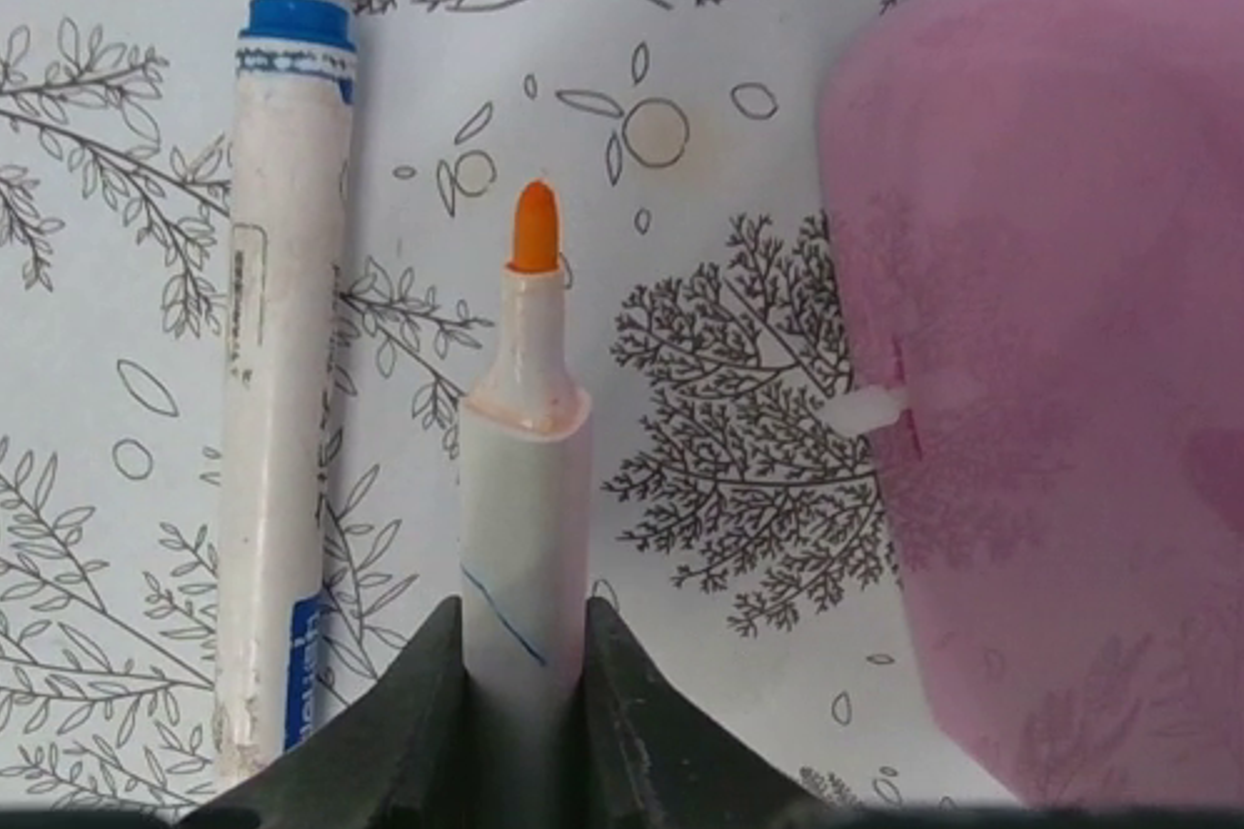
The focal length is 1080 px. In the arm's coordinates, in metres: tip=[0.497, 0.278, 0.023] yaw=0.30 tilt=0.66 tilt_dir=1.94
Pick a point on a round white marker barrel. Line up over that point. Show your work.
Round white marker barrel: at (296, 48)
Spot straight below the gripper: (524, 616)
Offset right in the picture: about -0.027 m
Offset up in the picture: about 0.074 m
Picture right, in the arm's axes = (cos(yaw), sin(yaw)) = (cos(0.30), sin(0.30)) = (0.955, 0.296)
Picture up, in the arm's axes = (-sin(yaw), cos(yaw)) = (-0.296, 0.955)
Move = offset right * picture right + offset up * picture up = -0.027 * (0.955, 0.296) + 0.074 * (-0.296, 0.955) = (-0.048, 0.063) m
Goal = tip + move = (0.497, 0.278) + (-0.048, 0.063) = (0.449, 0.341) m
Length of the move = sqrt((-0.048)^2 + 0.063^2) = 0.079 m
Lined up to begin with (within 0.02 m)? 0.079 >= 0.02, so no
